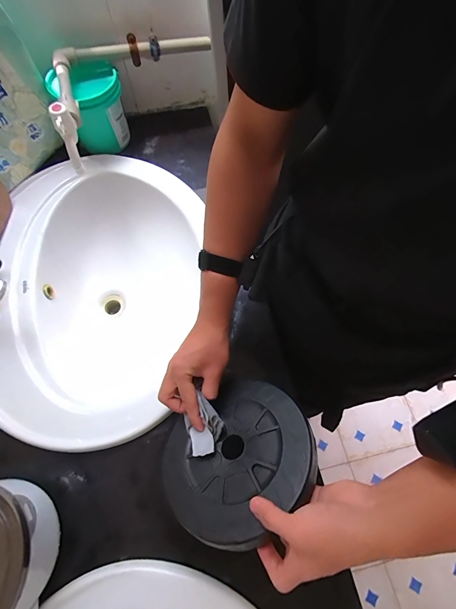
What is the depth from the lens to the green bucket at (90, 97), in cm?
60.8
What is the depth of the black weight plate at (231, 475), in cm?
36.9
